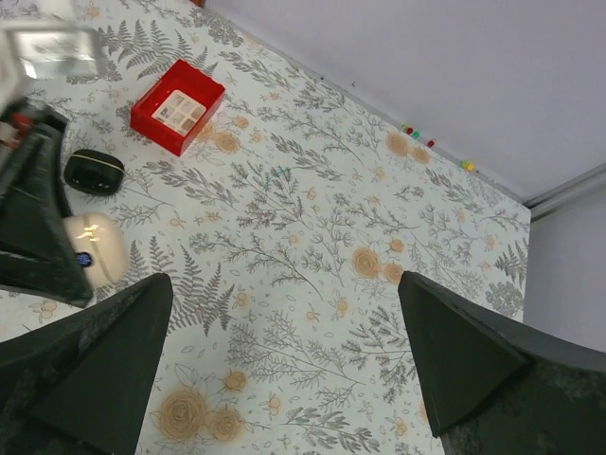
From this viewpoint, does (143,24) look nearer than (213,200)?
No

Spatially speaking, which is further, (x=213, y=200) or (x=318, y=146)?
(x=318, y=146)

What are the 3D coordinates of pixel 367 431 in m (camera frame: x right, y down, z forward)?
(0.067, 0.212, 0.423)

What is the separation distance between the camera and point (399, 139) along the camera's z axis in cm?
61.3

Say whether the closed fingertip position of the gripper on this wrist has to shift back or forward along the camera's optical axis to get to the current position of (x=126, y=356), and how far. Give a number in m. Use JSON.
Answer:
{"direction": "back", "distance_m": 0.043}

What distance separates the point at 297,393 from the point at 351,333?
0.09 m

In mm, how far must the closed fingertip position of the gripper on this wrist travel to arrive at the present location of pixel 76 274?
183

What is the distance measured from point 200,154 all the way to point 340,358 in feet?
0.92

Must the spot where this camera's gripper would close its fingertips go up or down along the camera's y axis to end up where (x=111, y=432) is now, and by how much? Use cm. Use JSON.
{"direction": "down", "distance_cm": 3.0}

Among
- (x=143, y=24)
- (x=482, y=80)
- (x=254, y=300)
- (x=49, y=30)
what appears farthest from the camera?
(x=482, y=80)

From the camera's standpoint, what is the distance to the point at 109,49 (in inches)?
18.87

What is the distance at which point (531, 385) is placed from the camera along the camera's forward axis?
0.07 metres

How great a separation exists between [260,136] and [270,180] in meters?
0.06

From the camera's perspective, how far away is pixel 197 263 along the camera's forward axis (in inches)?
16.59

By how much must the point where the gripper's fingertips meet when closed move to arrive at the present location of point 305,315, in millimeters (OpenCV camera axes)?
(9, 76, 298)

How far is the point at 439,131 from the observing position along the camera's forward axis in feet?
2.09

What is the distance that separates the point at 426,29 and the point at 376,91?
0.386ft

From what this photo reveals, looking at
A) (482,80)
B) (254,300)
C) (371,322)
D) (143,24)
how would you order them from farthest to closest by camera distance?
(482,80), (143,24), (371,322), (254,300)

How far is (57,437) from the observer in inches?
2.95

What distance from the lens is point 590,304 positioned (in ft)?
1.74

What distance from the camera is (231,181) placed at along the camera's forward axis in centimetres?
47.5

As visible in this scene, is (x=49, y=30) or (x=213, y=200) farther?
(x=213, y=200)

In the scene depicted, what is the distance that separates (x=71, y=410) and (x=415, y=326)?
10.0 centimetres

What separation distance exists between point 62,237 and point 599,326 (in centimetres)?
58.1

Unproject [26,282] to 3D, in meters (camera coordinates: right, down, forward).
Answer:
(-0.173, 0.035, 0.247)

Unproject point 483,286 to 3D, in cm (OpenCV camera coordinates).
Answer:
(24.4, 8.1, 56.4)

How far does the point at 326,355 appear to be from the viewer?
438 mm
